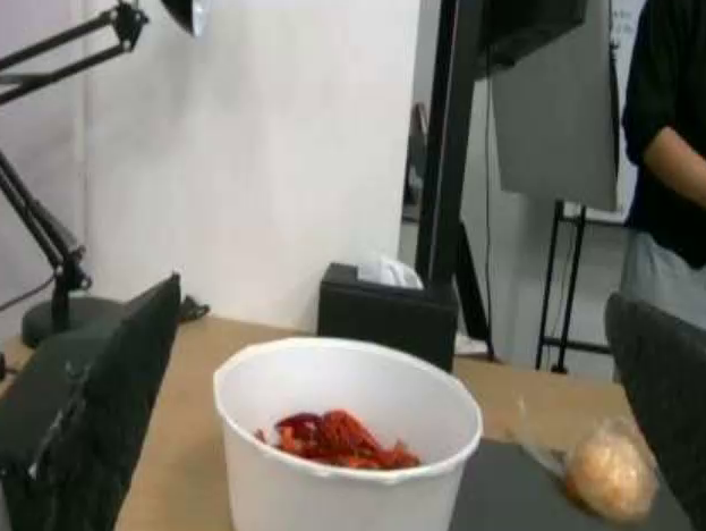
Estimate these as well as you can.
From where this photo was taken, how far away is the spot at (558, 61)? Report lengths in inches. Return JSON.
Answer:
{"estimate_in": 70.4}
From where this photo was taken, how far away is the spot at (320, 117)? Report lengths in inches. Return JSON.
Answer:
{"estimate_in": 34.7}
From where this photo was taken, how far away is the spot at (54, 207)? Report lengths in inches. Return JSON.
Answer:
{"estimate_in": 35.9}
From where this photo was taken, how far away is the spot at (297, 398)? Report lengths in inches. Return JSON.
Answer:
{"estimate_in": 22.1}
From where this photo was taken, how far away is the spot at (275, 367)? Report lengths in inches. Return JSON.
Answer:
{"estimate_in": 21.6}
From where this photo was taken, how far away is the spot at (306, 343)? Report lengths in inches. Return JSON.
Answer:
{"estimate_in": 22.5}
